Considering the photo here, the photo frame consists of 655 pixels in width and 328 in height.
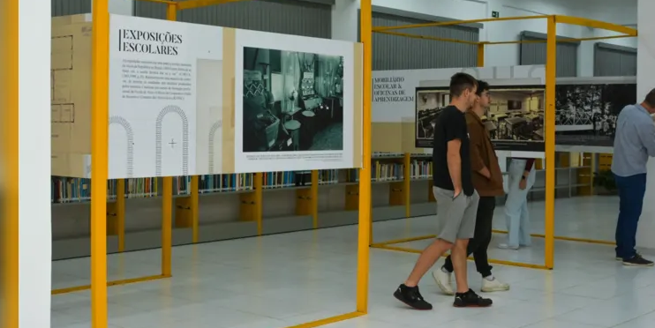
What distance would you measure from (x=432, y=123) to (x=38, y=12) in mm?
6397

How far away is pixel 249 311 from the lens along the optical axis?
6349 millimetres

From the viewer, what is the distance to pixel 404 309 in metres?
6.38

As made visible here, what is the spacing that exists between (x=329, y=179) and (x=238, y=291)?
4.75 m

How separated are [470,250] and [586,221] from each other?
6.06 meters

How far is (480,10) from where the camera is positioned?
15.1 meters

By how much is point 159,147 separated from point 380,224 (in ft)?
23.8

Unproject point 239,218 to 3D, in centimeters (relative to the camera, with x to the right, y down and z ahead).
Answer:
(-106, 65, 1072)

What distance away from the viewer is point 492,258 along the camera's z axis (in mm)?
8790

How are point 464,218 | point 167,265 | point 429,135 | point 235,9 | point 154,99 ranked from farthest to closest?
point 235,9
point 429,135
point 167,265
point 464,218
point 154,99

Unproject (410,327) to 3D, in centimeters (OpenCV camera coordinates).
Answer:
(55, 108, 583)

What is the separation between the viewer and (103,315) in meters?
4.67

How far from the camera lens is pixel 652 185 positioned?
8944 millimetres

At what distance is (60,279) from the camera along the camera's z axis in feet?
25.1

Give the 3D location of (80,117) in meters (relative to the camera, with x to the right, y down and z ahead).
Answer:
(-1.32, -0.25, 4.78)

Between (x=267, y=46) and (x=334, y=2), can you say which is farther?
(x=334, y=2)

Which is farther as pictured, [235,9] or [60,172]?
[235,9]

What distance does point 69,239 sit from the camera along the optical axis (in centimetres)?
878

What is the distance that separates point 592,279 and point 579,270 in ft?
1.56

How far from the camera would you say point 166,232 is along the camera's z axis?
7401 millimetres

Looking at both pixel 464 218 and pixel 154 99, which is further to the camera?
pixel 464 218

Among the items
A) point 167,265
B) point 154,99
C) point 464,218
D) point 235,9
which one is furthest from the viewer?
point 235,9

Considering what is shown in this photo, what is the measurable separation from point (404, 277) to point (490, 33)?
853 cm
